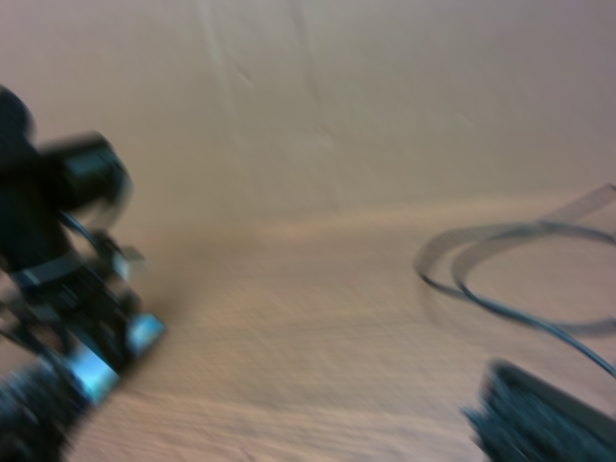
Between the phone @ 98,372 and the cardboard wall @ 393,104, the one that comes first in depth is the phone.
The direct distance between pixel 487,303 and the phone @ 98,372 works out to 37.6 centimetres.
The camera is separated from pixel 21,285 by 34.8 centimetres.
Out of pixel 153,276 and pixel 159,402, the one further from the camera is pixel 153,276.
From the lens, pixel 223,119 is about 63.9 centimetres away.
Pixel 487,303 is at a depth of 38.5 centimetres.
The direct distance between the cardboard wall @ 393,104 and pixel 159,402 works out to 45.7 centimetres.
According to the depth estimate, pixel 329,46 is 55.6 centimetres from the camera.
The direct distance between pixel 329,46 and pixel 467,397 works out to 45.2 centimetres.
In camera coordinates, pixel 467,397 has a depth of 30.5 centimetres.
